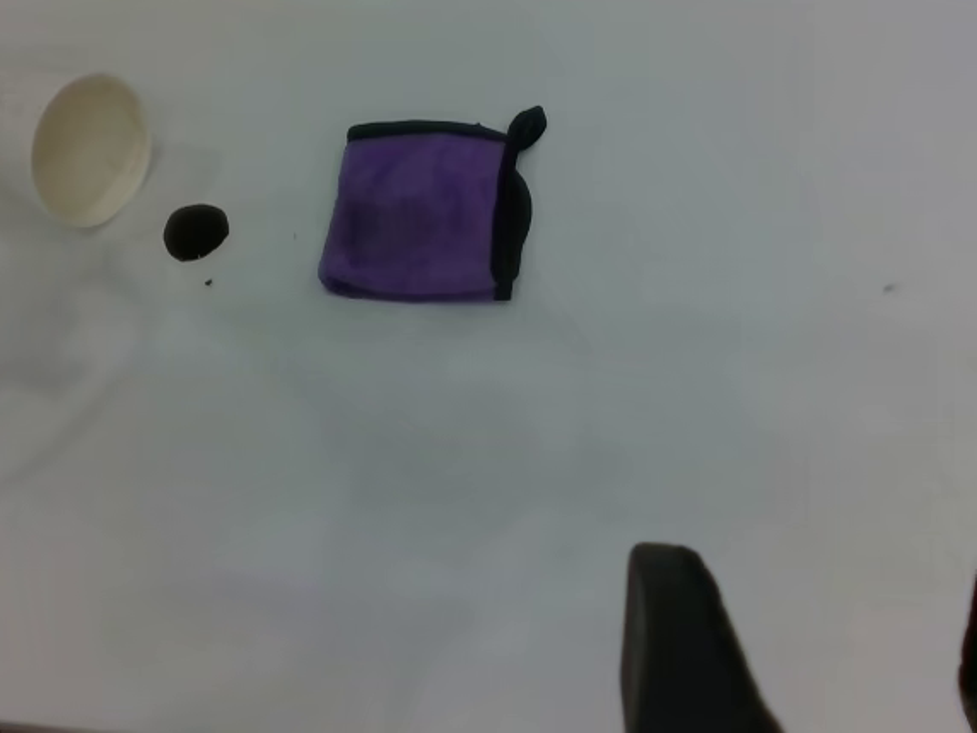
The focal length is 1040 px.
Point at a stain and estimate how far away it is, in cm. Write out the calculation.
Location: (197, 229)
Edge pixels: (164, 233), (228, 233)
Apparent size = 228 - 164 = 64 px
Physical size: about 3.7 cm
Distance from the camera = focal length * physical size / apparent size = 1040 * 3.7 / 64 = 60.1 cm
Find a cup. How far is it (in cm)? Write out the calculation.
Location: (64, 142)
Edge pixels: (46, 210), (49, 73)
Apparent size = sqrt((49 - 46)^2 + (210 - 73)^2) = 137 px
Physical size: about 7.5 cm
Distance from the camera = focal length * physical size / apparent size = 1040 * 7.5 / 137 = 56.9 cm
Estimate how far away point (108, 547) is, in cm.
50.9
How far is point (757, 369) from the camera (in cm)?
53.8
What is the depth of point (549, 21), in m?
0.69
